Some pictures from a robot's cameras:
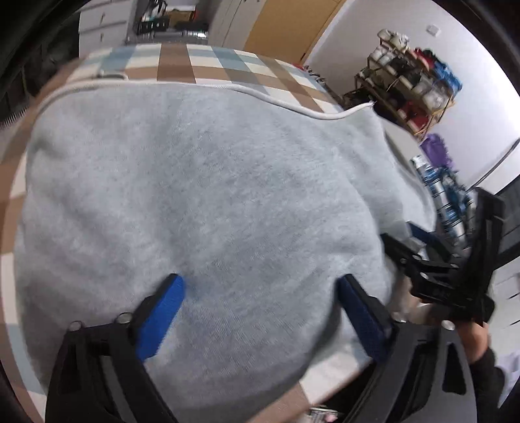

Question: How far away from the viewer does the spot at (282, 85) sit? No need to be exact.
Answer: about 31 cm

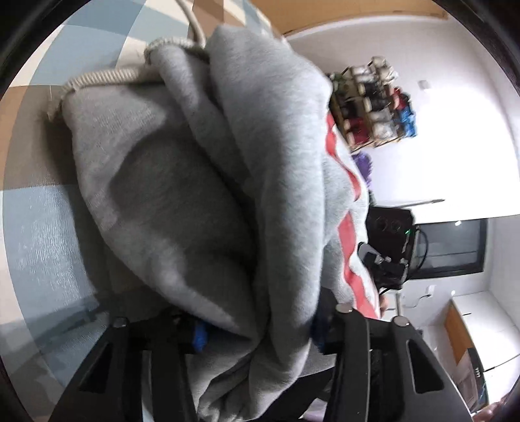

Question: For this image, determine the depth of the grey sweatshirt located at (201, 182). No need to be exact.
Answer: about 8 cm

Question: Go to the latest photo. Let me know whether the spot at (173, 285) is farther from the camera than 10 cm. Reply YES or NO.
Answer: NO

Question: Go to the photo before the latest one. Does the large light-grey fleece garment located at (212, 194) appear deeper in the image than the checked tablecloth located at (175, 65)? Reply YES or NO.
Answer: NO

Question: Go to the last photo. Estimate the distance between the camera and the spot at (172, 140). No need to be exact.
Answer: about 8 cm

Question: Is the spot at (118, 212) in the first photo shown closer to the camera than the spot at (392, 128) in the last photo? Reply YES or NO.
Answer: YES

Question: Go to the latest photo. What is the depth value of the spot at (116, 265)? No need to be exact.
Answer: about 10 cm

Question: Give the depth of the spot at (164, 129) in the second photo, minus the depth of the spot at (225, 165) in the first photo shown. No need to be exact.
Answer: -4 cm

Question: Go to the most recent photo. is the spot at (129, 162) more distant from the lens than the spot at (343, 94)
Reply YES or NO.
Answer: NO

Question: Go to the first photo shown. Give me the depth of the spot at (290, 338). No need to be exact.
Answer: about 9 cm

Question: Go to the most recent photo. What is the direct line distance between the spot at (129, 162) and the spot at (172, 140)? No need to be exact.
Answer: about 2 cm

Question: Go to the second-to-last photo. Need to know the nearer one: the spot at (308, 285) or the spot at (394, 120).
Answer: the spot at (308, 285)

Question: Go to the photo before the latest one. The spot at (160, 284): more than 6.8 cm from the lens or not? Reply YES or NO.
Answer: YES

